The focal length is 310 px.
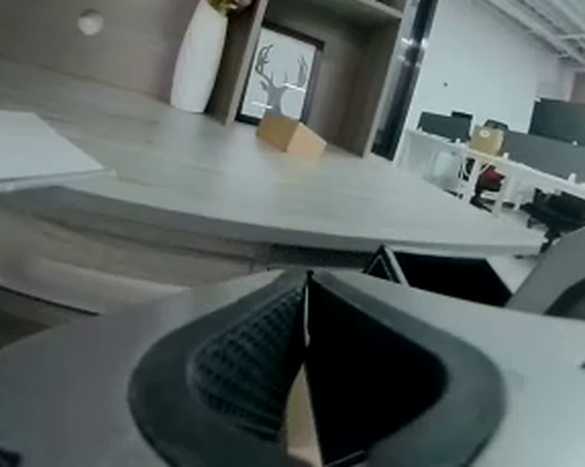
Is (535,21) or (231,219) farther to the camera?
(535,21)

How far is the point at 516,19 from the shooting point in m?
2.763

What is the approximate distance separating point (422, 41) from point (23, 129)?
382.3 cm

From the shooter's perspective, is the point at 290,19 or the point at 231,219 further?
the point at 290,19

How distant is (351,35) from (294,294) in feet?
2.012

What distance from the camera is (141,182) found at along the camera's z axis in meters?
0.183

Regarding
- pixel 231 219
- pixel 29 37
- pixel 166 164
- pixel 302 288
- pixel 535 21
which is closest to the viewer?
pixel 302 288

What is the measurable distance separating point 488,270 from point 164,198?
198 millimetres

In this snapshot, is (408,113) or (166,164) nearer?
(166,164)

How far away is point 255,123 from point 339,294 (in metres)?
0.503

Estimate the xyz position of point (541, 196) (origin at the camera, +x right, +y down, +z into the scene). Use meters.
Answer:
(2.239, -0.171, 2.371)

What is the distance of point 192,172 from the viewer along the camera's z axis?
0.228 meters

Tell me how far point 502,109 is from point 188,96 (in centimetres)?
450.2

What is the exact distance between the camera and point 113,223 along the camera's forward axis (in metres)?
0.204

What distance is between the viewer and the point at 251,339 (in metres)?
0.090

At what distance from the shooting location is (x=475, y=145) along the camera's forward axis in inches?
96.57

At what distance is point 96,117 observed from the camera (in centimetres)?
27.6

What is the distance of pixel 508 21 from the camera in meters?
2.885

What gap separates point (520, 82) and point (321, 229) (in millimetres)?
4890

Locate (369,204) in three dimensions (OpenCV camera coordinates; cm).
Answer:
(7.0, -2.4, 27.8)

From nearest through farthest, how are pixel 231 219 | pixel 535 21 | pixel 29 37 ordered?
pixel 231 219 < pixel 29 37 < pixel 535 21

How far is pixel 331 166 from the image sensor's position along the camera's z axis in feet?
1.303

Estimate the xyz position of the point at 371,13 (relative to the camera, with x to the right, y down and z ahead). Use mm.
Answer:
(148, -386, 443)
